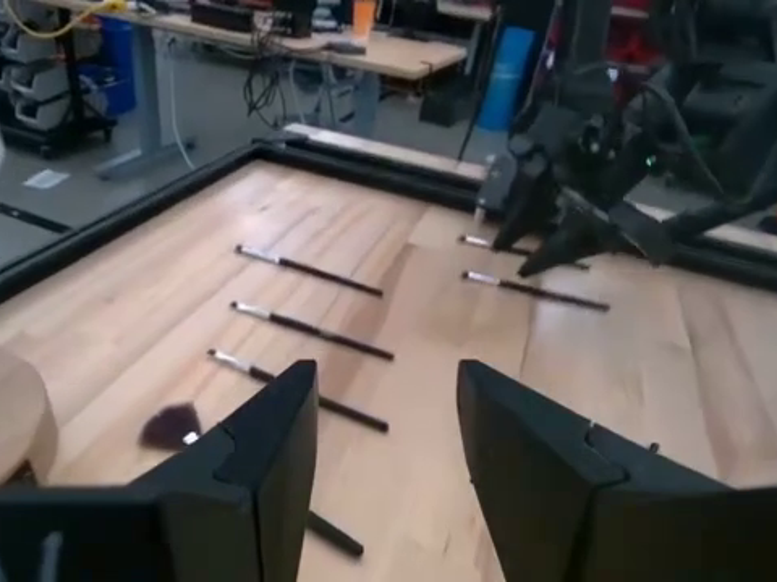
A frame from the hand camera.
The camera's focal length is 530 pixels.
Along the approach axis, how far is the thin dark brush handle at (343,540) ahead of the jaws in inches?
4.5 inches
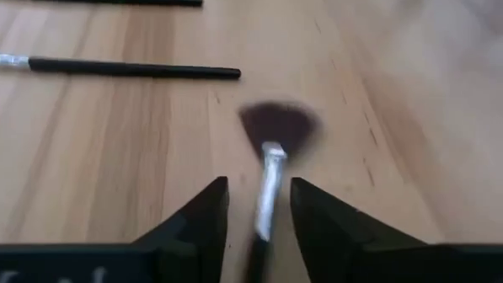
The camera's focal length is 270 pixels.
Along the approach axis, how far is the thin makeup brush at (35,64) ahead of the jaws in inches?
1.6 inches
